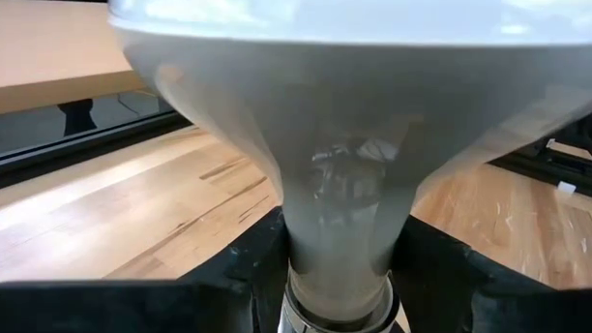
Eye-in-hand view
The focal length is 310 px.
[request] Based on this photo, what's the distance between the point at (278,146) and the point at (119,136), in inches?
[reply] about 12 inches
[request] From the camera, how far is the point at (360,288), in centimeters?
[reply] about 9 centimeters
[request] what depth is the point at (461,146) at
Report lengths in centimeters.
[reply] about 6 centimeters
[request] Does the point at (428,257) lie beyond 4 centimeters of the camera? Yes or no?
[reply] yes
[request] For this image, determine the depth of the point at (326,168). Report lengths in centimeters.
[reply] about 6 centimeters
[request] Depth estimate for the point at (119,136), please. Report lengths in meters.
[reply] about 0.32 meters
